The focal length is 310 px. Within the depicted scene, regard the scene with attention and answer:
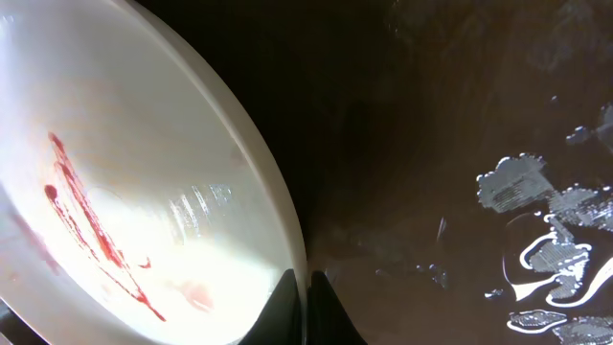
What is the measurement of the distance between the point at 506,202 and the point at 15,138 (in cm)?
18.6

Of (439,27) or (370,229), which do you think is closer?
(439,27)

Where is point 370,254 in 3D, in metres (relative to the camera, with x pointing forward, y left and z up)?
(0.100, -0.021, -0.027)

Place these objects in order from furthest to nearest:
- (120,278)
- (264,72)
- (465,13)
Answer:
(120,278) → (264,72) → (465,13)

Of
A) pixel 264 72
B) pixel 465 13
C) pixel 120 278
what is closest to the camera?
pixel 465 13

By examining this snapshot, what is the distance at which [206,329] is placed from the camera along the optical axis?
13.6cm

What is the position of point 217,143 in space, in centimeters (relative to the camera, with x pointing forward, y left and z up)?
(9.8, 2.7, 0.9)

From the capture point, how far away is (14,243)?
0.163 meters

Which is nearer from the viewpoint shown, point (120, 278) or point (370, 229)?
point (370, 229)

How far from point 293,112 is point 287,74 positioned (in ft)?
0.035

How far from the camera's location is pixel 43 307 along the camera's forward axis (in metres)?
0.168

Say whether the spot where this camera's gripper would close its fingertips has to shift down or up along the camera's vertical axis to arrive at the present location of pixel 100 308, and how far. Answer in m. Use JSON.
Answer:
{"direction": "down", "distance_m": 0.039}

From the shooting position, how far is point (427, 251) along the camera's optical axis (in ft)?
0.305

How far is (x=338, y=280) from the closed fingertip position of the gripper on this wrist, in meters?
0.019

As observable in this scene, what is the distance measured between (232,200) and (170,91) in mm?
40

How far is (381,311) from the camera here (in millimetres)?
108

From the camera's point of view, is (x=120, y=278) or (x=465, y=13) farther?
(x=120, y=278)

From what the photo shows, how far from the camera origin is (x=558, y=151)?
0.071m

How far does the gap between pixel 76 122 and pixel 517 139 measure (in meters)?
0.145

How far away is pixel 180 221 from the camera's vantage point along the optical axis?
118 mm

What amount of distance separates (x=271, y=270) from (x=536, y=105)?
90mm

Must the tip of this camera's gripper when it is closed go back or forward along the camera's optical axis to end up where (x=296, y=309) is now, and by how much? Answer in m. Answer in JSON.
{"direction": "back", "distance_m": 0.022}

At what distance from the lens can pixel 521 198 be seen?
78 millimetres

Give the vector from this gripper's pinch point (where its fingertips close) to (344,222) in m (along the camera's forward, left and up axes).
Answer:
(0.004, -0.013, 0.019)

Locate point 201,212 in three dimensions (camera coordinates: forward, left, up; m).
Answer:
(0.112, 0.037, -0.015)

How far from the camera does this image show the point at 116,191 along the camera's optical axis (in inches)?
4.90

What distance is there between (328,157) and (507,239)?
2.10 inches
